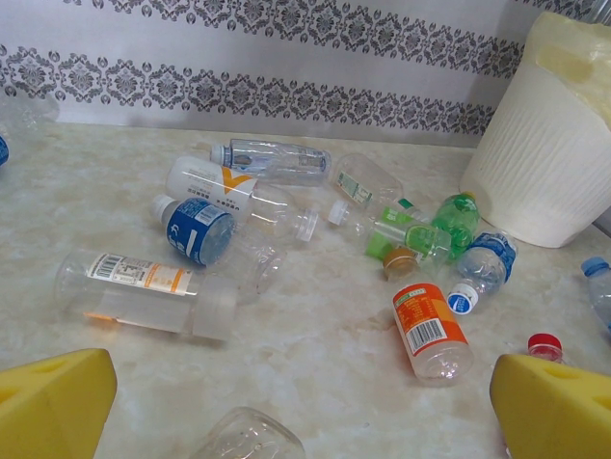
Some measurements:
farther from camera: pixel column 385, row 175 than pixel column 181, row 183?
yes
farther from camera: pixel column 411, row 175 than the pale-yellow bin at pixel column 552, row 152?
yes
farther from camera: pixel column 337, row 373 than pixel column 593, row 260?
no
